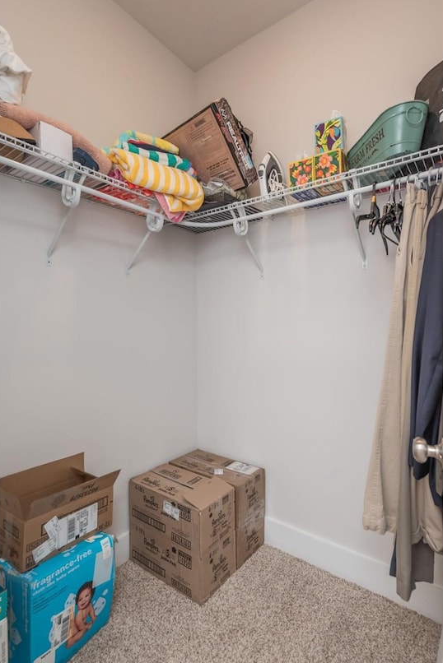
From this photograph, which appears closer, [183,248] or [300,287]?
[300,287]

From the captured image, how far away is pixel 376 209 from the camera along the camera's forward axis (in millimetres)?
1328

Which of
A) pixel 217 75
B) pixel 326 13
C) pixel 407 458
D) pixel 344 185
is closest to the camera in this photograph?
pixel 407 458

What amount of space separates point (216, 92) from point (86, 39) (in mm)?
797

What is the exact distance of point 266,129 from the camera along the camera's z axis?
1.93 meters

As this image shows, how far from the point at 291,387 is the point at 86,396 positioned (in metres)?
1.05

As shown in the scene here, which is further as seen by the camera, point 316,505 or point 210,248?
point 210,248

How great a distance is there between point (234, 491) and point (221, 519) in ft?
0.51

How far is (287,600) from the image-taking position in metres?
1.50

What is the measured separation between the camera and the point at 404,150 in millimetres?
1208

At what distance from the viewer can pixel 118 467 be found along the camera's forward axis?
1.77 m

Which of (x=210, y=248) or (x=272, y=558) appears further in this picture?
(x=210, y=248)

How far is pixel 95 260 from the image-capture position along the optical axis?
1682 millimetres

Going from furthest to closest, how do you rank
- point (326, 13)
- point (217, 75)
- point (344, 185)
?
point (217, 75) → point (326, 13) → point (344, 185)

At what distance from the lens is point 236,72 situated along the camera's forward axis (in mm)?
2051

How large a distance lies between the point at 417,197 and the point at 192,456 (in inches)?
70.9

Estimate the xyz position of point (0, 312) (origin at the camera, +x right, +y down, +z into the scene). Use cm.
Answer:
(-87, -7, 136)

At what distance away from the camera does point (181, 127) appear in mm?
1652

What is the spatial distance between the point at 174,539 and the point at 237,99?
95.9 inches

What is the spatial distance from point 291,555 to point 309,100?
242cm

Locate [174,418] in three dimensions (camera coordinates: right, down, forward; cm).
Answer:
(-28, 54, 208)

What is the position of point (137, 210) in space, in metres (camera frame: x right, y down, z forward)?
(-0.39, -0.56, 1.61)

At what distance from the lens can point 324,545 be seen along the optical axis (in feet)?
5.58
